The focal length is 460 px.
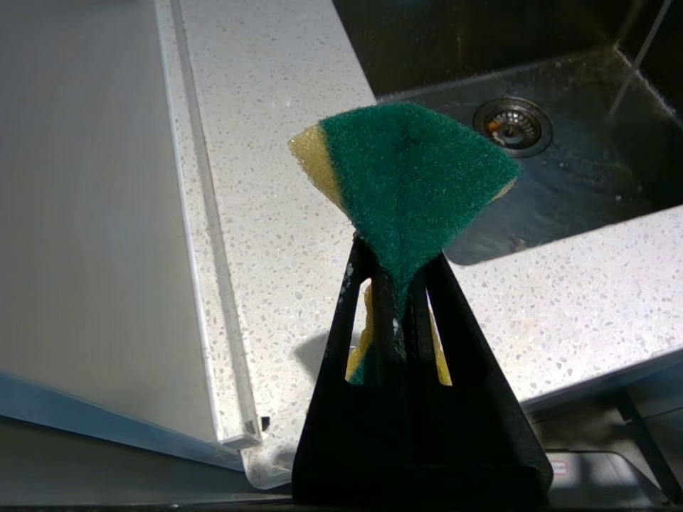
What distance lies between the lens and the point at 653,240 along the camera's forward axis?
276 millimetres

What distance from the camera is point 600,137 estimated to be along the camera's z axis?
0.569 metres

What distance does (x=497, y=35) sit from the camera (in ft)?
1.838

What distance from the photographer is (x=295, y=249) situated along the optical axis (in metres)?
0.257

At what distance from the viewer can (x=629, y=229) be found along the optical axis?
279 millimetres

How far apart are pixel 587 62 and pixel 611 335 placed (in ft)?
1.695

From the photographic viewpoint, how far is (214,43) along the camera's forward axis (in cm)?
33.7

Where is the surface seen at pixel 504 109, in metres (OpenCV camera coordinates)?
(0.205, -0.186, 0.582)

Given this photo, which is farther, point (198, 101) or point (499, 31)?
point (499, 31)

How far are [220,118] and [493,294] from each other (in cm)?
20.1

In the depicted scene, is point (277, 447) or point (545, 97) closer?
point (277, 447)

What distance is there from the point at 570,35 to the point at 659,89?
0.140 m

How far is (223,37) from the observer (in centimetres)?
34.0

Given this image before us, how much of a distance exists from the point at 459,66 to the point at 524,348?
1.450ft

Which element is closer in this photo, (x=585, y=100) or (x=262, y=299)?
(x=262, y=299)

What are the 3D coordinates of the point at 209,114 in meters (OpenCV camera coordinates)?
(-0.085, -0.091, 0.301)

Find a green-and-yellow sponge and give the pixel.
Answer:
(409, 164)

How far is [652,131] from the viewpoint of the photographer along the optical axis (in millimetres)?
579
